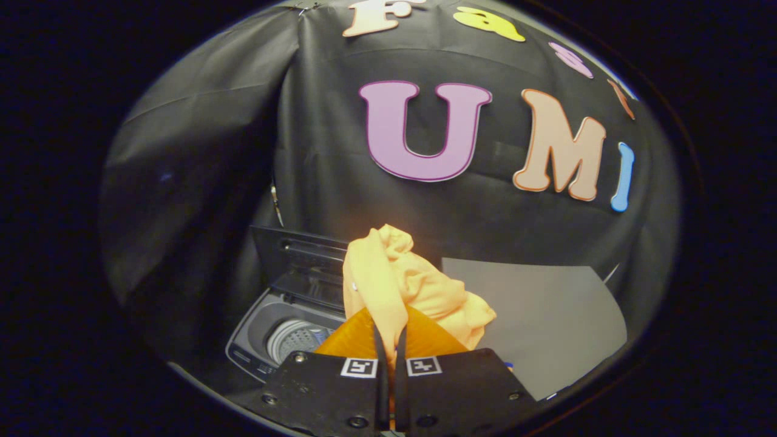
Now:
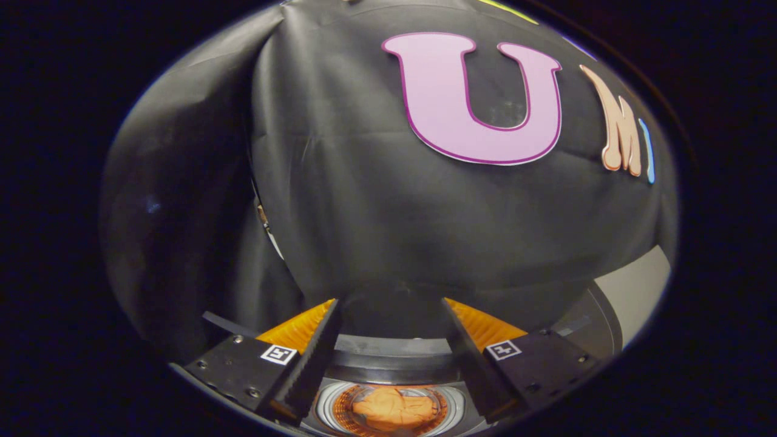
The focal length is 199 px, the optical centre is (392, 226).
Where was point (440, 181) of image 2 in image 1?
[385, 180]
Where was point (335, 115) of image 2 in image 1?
[334, 138]
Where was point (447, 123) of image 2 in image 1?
[391, 148]
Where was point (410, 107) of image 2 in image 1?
[369, 139]
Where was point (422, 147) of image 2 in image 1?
[375, 166]
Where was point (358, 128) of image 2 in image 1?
[345, 147]
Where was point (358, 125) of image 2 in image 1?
[345, 146]
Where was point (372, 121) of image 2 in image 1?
[353, 144]
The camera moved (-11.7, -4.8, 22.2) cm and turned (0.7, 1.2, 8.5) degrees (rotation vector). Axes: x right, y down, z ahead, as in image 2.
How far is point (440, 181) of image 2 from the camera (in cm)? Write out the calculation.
Same point in image 1: (385, 180)
Lens distortion: too large to triangulate
Depth ≈ 27.3 cm
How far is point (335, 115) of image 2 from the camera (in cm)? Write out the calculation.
Same point in image 1: (334, 138)
Lens distortion: too large to triangulate
Depth ≈ 23.9 cm
